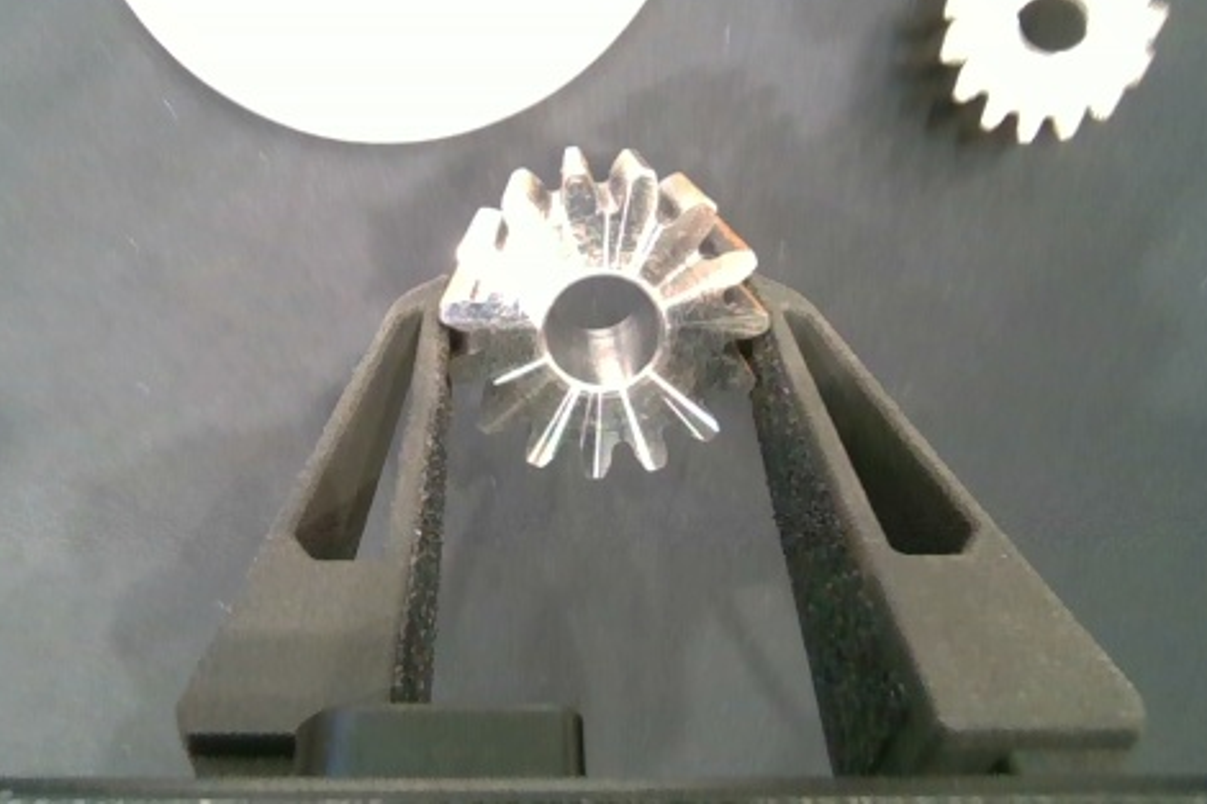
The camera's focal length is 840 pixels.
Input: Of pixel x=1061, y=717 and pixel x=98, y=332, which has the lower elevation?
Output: It's pixel x=98, y=332.
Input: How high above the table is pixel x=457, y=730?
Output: Its height is 0.141 metres.
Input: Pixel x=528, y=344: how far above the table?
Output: It's 0.088 metres up.
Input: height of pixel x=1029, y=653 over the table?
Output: Its height is 0.130 metres.
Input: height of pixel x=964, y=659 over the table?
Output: It's 0.131 metres up.
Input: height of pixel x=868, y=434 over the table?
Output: Its height is 0.102 metres.
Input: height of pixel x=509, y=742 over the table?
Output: Its height is 0.142 metres.
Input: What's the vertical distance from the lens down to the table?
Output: The camera is at 0.194 metres.
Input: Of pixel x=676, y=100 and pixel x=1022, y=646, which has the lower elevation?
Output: It's pixel x=676, y=100.
